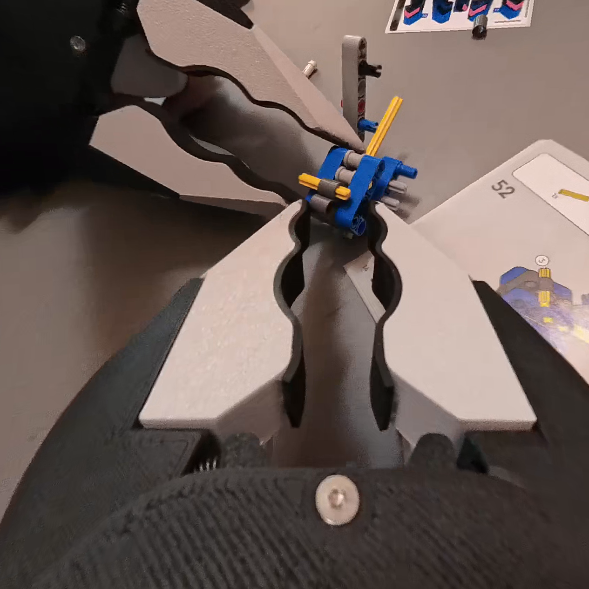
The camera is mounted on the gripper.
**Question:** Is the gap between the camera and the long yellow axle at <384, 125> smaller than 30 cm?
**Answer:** Yes.

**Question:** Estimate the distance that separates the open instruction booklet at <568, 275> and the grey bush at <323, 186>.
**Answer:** The grey bush at <323, 186> lies at a distance from the open instruction booklet at <568, 275> of about 9.3 cm.

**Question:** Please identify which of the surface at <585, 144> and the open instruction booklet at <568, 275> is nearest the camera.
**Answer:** Between the surface at <585, 144> and the open instruction booklet at <568, 275>, the lens is nearest to the open instruction booklet at <568, 275>.

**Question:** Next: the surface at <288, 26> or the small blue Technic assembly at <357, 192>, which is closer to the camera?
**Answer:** The nearer to the camera, of the surface at <288, 26> and the small blue Technic assembly at <357, 192>, is the small blue Technic assembly at <357, 192>.

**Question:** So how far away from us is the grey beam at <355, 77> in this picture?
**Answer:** The distance between the lens and the grey beam at <355, 77> is 13.8 cm.

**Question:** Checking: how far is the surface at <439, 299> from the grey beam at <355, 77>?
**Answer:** The distance of the surface at <439, 299> from the grey beam at <355, 77> is about 10.3 cm.

